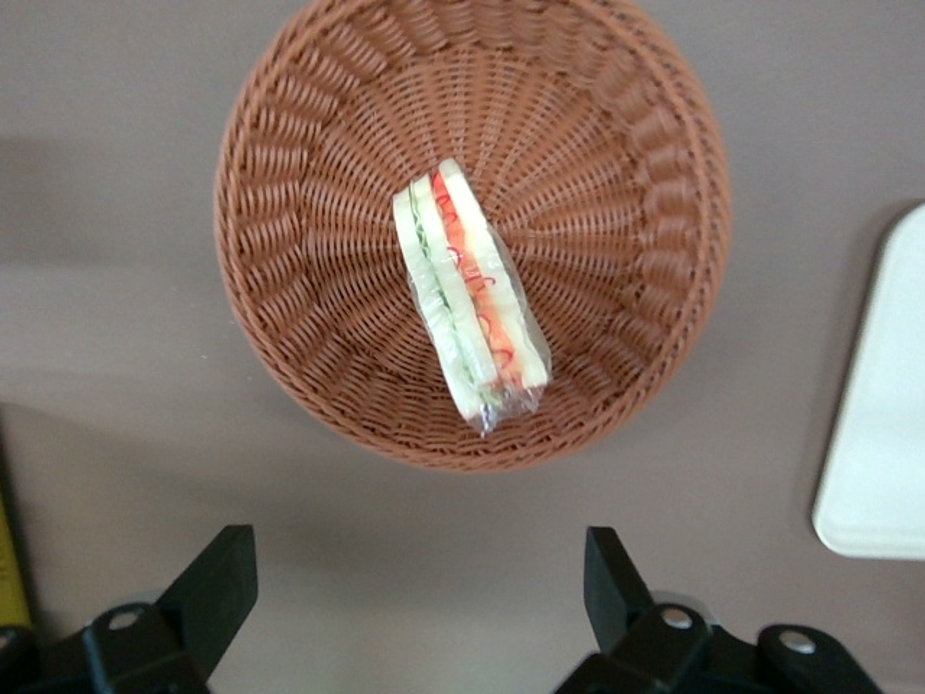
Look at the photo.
- In which horizontal direction must the basket at pixel (288,190) be translated to be centred in the frame?
- right
- On the image's horizontal axis, does the basket at pixel (288,190) fall left or right of the sandwich?
- left
- In the image, which vertical direction moves the gripper away from the basket at pixel (288,190)?
- down
- Which direction on screen, down or up, brings the basket at pixel (288,190) to the sandwich?
- down
